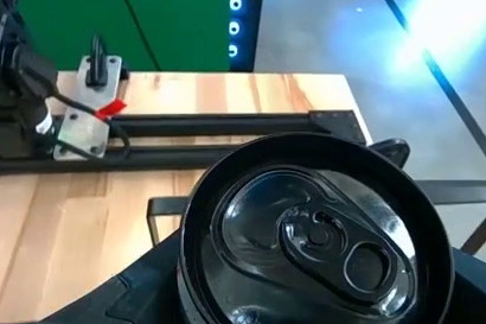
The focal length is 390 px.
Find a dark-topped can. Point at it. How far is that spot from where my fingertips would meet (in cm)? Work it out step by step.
Where the fingertips would meet: at (308, 246), depth ≈ 10.9 cm
Dark-topped can: at (312, 256), depth ≈ 7.9 cm
Forward = object depth − fingertip depth = 7.9 − 10.9 = -3.0 cm
Right of the fingertips ≈ -0.2 cm
Down from the fingertips ≈ -0.3 cm
Total distance = √(forward² + right² + down²) = √((-3.0)² + (-0.2)² + (-0.3)²) = 3.0 cm
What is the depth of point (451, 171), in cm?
171.9
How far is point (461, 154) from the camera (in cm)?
179.8
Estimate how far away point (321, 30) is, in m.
2.464
